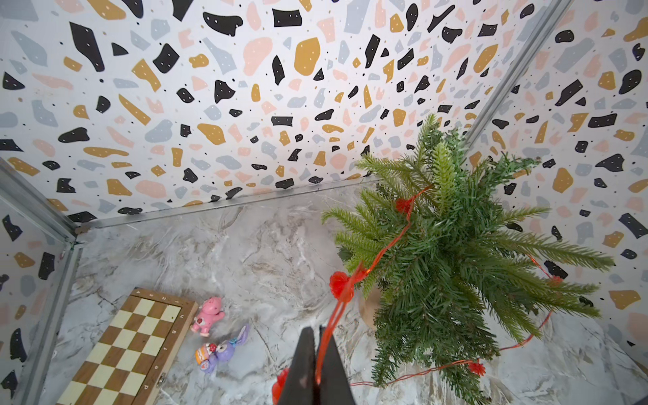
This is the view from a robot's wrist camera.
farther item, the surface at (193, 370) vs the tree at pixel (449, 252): the surface at (193, 370)
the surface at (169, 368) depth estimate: 39 cm
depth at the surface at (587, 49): 54 cm
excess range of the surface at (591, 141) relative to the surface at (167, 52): 18 cm
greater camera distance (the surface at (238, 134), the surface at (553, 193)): the surface at (553, 193)
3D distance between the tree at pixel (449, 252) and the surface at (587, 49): 69 cm
